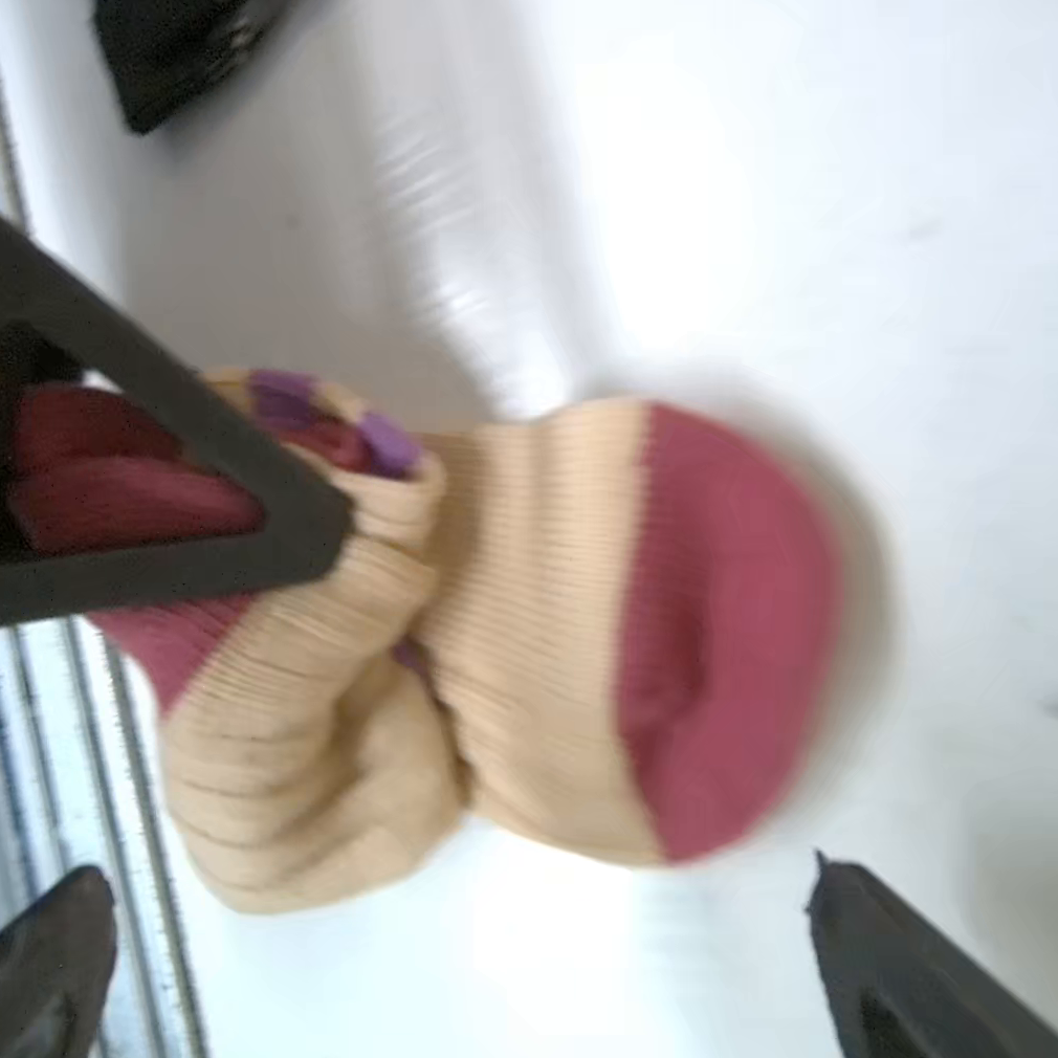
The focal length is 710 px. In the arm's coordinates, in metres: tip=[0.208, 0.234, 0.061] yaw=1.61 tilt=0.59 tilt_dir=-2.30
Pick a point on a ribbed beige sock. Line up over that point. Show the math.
Ribbed beige sock: at (532, 635)
Going straight down, the gripper lands at: (564, 763)
Gap right in the image: about -0.006 m
Gap up in the image: about 0.023 m
Image right, in the arm's axes = (cos(yaw), sin(yaw)) = (cos(1.61), sin(1.61)) = (-0.039, 0.999)
Image up, in the arm's axes = (-sin(yaw), cos(yaw)) = (-0.999, -0.039)
Move = gap right * image right + gap up * image up = -0.006 * (-0.039, 0.999) + 0.023 * (-0.999, -0.039) = (-0.023, -0.007) m
New position = tip + move = (0.208, 0.234) + (-0.023, -0.007) = (0.185, 0.227) m
Length of the move = sqrt((-0.023)^2 + (-0.007)^2) = 0.024 m
Lined up already (within 0.02 m)? 0.024 >= 0.02, so no
